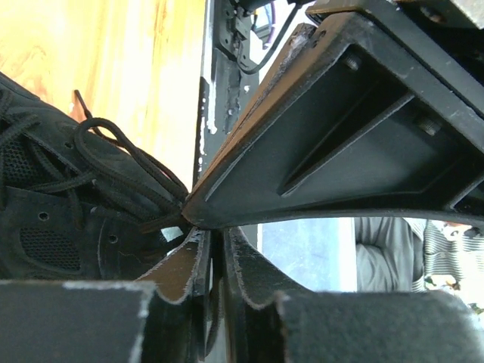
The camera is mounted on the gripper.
the black shoe left or right of hand:
left
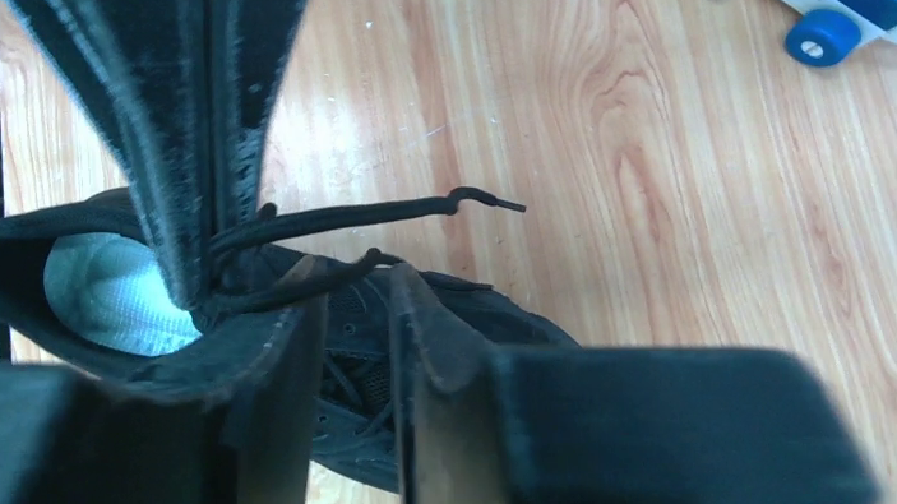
the shoe at (x=55, y=268) left or right of hand:
left
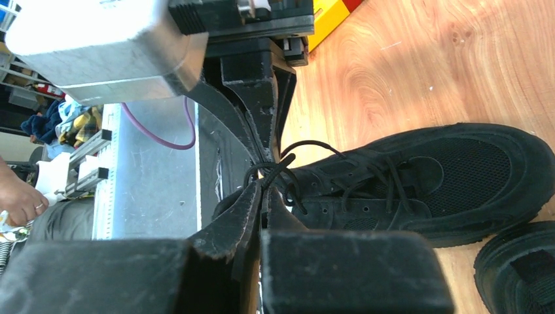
the black shoe at (x=515, y=260) left or right of hand:
right
